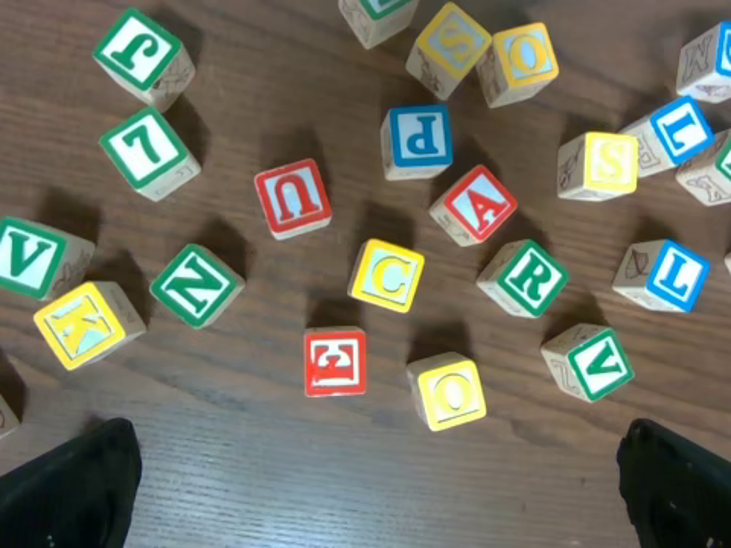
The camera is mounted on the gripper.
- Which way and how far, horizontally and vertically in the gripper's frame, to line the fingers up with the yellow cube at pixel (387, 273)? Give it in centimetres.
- Move 0.6 centimetres to the right and 3.3 centimetres down.
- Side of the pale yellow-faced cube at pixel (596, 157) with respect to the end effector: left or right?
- Right, I think.
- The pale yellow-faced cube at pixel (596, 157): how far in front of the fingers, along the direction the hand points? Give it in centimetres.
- That'd be 18.7 centimetres.
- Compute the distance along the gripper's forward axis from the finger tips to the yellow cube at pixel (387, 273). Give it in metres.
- Approximately 0.145 metres.
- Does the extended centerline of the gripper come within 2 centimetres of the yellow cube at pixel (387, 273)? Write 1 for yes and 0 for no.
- 0
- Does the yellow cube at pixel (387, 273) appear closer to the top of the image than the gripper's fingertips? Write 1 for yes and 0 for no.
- 1.
